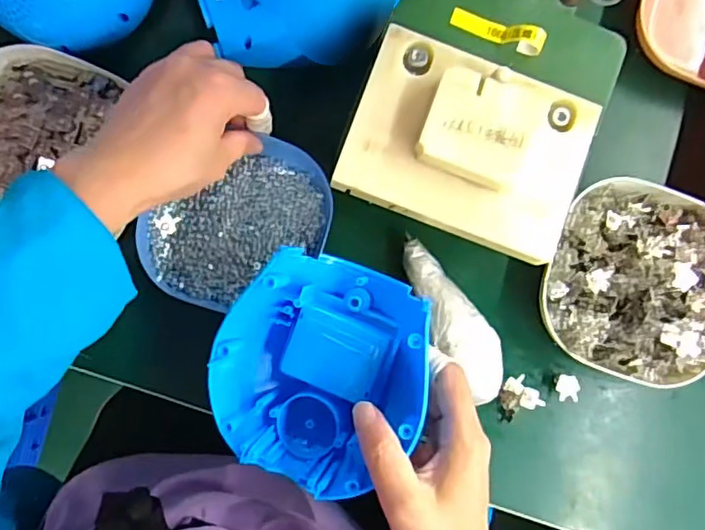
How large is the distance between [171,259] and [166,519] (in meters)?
0.189

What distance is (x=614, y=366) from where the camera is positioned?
44.4 centimetres

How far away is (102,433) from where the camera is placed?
624 millimetres

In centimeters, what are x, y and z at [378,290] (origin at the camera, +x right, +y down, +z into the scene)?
(1.6, 1.7, 38.6)

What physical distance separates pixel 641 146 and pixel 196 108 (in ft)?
1.170

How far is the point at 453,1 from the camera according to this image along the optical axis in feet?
1.380

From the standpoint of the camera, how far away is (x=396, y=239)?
45.3 cm

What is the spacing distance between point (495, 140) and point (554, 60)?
0.106 metres

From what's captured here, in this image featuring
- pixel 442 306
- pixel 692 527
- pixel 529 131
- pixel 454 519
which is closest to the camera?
pixel 454 519

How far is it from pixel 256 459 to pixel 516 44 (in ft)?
1.057

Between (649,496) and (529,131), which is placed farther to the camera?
(649,496)

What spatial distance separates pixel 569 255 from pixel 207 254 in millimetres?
262

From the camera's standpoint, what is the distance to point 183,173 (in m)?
0.345

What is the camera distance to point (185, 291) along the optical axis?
0.420 m

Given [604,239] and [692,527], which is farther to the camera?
[692,527]

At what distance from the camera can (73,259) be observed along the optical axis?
12.50 inches

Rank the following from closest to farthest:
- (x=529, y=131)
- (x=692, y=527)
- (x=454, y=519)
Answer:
(x=454, y=519) < (x=529, y=131) < (x=692, y=527)

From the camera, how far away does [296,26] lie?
16.50 inches

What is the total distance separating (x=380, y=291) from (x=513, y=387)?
5.83 inches

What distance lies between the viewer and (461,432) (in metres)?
0.347

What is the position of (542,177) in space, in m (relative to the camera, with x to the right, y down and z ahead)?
(0.122, -0.056, 0.391)

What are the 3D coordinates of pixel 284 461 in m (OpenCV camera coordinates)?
(-0.044, 0.127, 0.379)

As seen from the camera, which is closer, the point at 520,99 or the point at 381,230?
the point at 520,99
